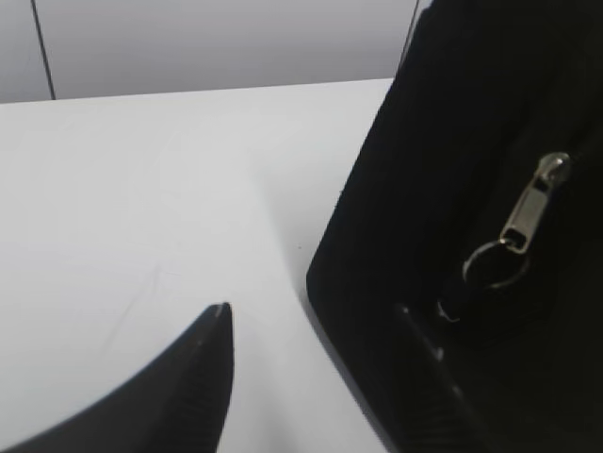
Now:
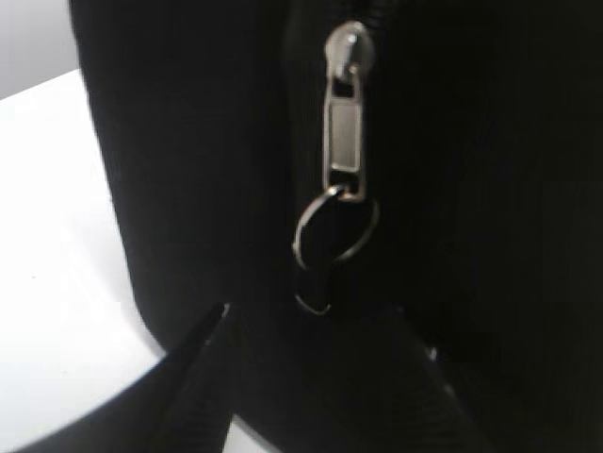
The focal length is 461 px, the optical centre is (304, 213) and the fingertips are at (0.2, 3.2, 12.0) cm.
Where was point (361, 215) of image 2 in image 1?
[514, 263]
